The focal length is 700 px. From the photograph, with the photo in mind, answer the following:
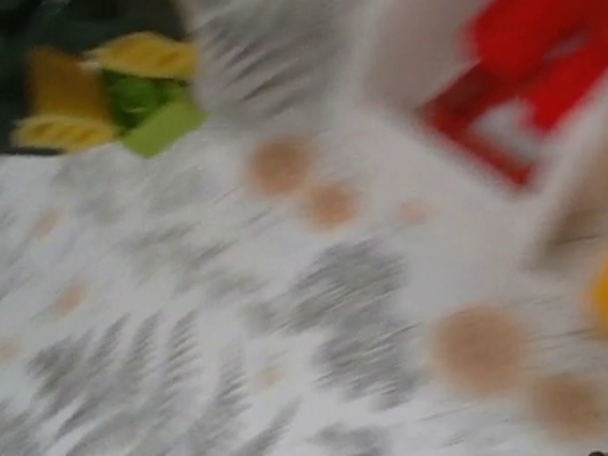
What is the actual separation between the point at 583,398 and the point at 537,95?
0.12 meters

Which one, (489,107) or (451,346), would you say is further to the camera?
(489,107)

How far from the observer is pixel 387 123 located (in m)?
0.31

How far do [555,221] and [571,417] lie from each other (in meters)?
0.08

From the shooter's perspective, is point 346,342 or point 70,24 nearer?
point 70,24

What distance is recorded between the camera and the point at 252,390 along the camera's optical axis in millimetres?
314

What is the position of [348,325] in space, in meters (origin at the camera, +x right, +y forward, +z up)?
(0.020, 0.317, -0.044)

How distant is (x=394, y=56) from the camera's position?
32.3 cm

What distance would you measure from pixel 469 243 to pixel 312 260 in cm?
7.5

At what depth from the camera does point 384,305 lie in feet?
1.04

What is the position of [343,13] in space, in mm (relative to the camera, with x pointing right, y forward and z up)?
(24, 423, 131)

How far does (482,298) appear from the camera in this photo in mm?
305

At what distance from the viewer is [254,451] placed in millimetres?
300

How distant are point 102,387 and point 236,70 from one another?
20.1cm

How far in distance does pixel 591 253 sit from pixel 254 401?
0.16 meters

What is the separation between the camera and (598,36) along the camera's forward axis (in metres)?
0.29

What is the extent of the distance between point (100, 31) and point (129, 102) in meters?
0.07

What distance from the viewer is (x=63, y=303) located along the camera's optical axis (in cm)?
37.1

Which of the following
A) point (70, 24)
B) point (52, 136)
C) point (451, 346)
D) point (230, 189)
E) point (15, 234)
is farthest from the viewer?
point (15, 234)

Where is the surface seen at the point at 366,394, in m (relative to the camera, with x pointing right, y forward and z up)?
(0.027, 0.298, -0.071)

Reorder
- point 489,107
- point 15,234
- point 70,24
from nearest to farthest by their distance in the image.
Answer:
point 70,24, point 489,107, point 15,234

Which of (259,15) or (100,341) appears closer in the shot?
(100,341)

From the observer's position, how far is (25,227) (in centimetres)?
40.8
